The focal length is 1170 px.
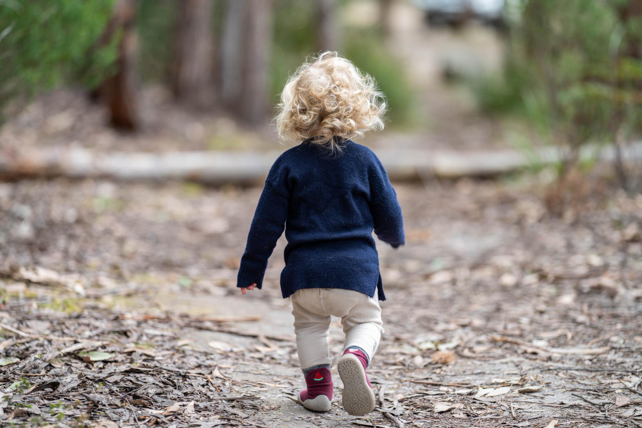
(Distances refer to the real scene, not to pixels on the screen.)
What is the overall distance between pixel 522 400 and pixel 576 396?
222 mm

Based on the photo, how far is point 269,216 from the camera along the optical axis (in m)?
4.73

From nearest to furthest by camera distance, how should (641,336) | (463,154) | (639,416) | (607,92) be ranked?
(639,416) < (641,336) < (607,92) < (463,154)

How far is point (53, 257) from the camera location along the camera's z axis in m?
8.10

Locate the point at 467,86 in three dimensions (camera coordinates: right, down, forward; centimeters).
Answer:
(371, -325, 2973)

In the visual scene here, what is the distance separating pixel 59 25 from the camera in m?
8.84

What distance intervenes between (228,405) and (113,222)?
6.06 m

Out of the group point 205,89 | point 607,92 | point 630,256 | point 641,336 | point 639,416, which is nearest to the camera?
point 639,416

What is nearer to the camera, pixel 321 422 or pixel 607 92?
pixel 321 422

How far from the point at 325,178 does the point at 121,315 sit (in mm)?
1978

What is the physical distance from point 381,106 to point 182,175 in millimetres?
9314

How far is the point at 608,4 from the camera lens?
1262cm

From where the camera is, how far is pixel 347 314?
4.72 m

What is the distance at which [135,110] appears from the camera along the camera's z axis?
1636 cm

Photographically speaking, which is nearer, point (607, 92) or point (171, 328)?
point (171, 328)

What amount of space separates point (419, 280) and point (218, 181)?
6102 mm

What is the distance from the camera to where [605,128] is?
438 inches

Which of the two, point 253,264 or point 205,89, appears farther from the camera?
point 205,89

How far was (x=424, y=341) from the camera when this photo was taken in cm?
653

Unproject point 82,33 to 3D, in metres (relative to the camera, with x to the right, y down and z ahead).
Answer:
(-1.90, -1.44, 9.34)

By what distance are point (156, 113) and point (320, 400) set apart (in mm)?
14697

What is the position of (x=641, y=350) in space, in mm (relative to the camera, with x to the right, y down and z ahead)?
(1534, 654, 5598)

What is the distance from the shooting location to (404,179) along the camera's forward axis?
51.5 feet
